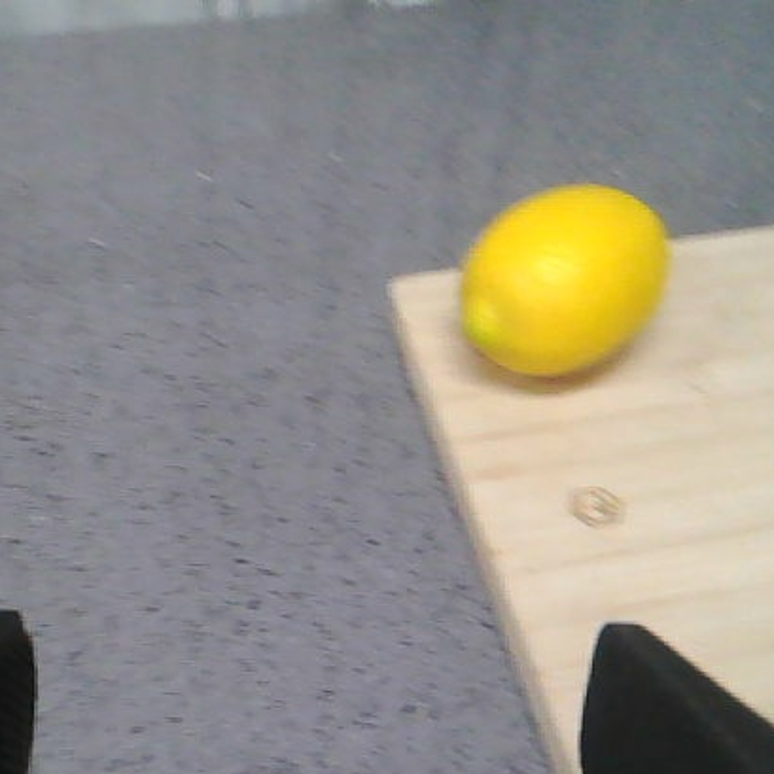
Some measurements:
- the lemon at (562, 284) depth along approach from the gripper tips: 21 centimeters
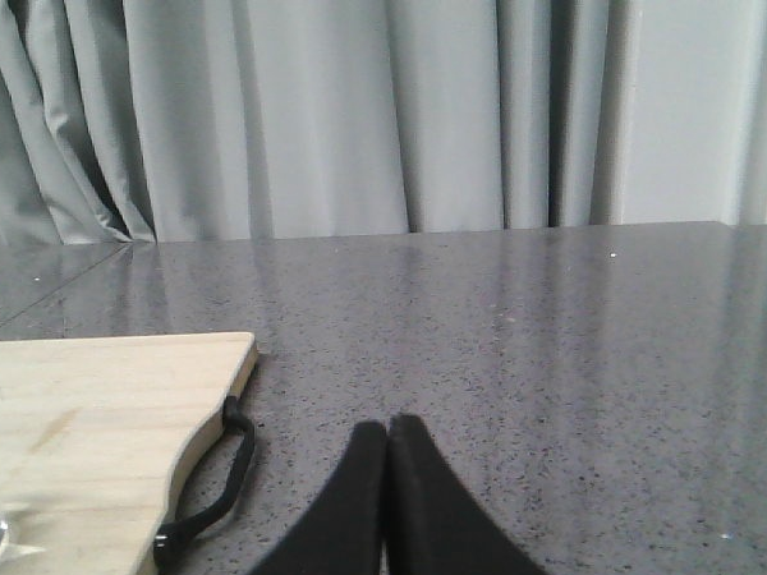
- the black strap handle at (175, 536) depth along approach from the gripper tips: 9 centimeters
